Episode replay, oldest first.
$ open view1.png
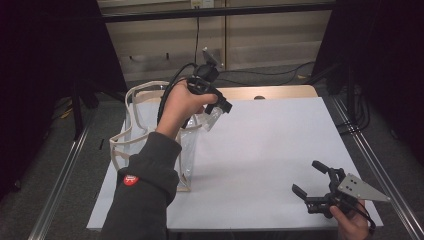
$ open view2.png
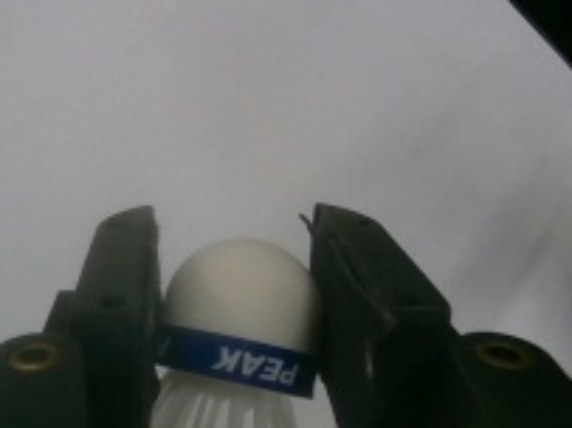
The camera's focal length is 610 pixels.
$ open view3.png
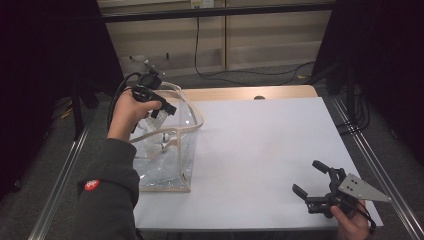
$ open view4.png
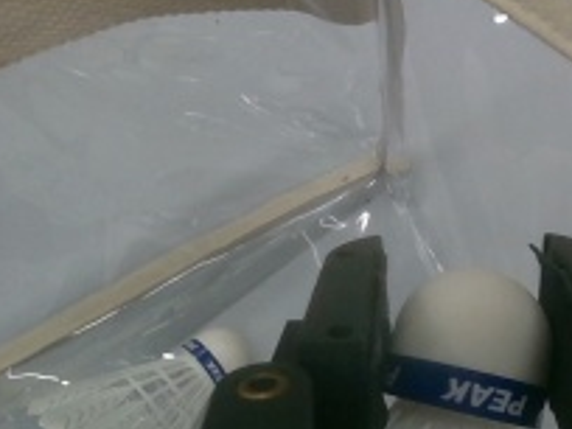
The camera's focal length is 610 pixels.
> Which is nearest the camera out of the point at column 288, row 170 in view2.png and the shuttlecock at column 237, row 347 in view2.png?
Of the two, the point at column 288, row 170 in view2.png and the shuttlecock at column 237, row 347 in view2.png, the one nearest the camera is the shuttlecock at column 237, row 347 in view2.png.
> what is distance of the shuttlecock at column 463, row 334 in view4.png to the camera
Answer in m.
Relative to the camera, the shuttlecock at column 463, row 334 in view4.png sits at a depth of 0.088 metres.
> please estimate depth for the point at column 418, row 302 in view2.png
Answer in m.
Measured from the camera, the point at column 418, row 302 in view2.png is 0.080 metres away.
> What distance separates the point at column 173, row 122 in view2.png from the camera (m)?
The range from the camera to the point at column 173, row 122 in view2.png is 0.354 metres.
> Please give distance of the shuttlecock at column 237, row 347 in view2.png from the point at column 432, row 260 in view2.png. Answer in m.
The distance separating the shuttlecock at column 237, row 347 in view2.png and the point at column 432, row 260 in view2.png is roughly 0.335 metres.
